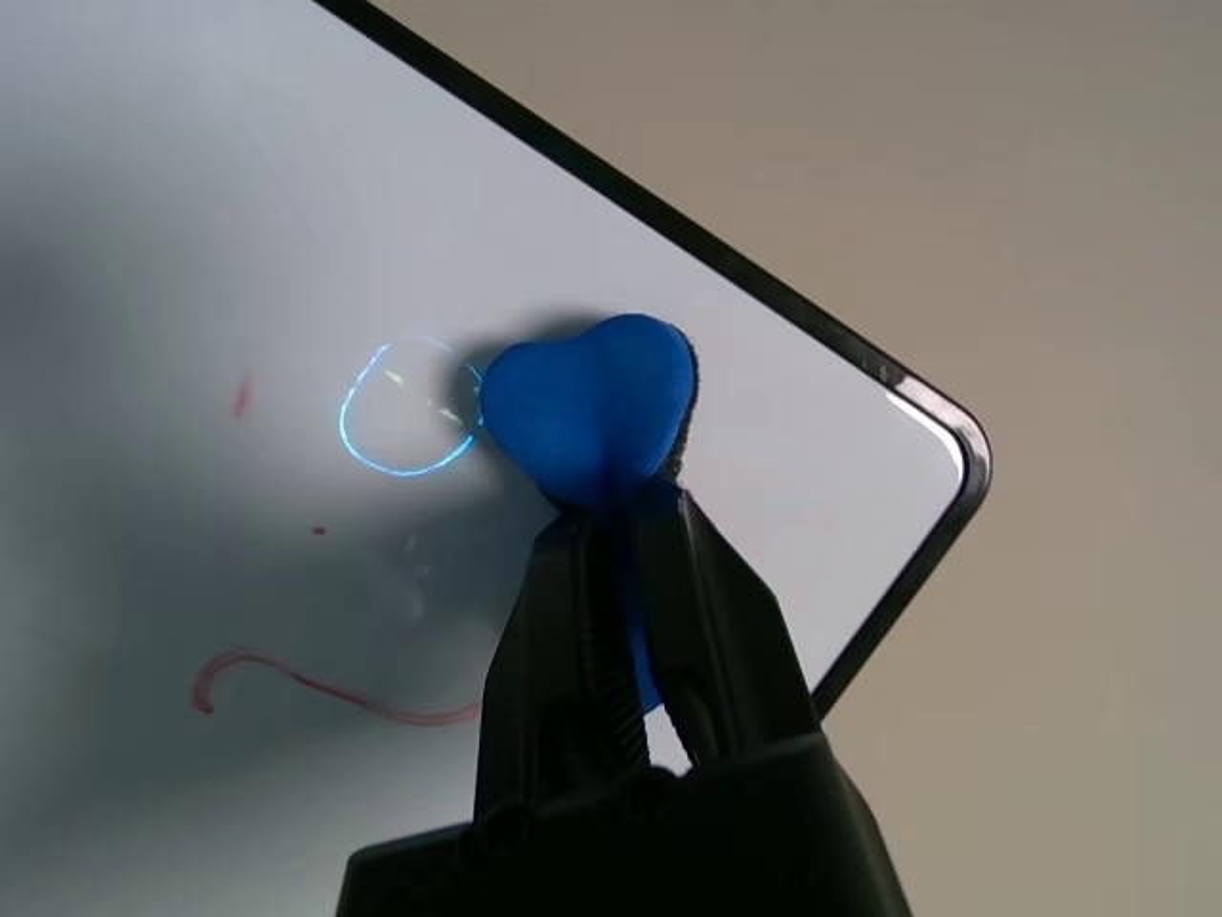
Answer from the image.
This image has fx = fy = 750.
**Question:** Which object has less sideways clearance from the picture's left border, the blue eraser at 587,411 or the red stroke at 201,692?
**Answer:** the red stroke

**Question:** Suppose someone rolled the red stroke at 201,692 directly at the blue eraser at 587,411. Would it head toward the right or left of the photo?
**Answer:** right

